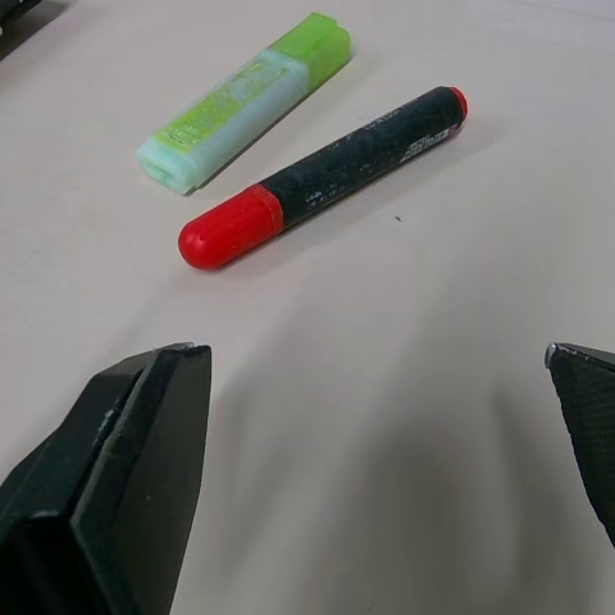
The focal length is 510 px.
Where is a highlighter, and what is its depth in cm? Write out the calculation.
Position in the image: (192, 146)
Endpoints: (227, 78), (267, 127)
Size in the image = √((267 − 227)² + (127 − 78)²) = 63 px
True size ≈ 2.3 cm
Distance from the camera = focal length × true size ÷ size in the image = 510 × 2.3 ÷ 63 = 18.6 cm
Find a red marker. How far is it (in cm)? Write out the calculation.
Position in the image: (335, 172)
Endpoints: (311, 155), (336, 200)
Size in the image = √((336 − 311)² + (200 − 155)²) = 51 px
True size ≈ 1.6 cm
Distance from the camera = focal length × true size ÷ size in the image = 510 × 1.6 ÷ 51 = 16.0 cm
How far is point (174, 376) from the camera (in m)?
0.077
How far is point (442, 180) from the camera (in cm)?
18.3
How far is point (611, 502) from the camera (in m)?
0.080
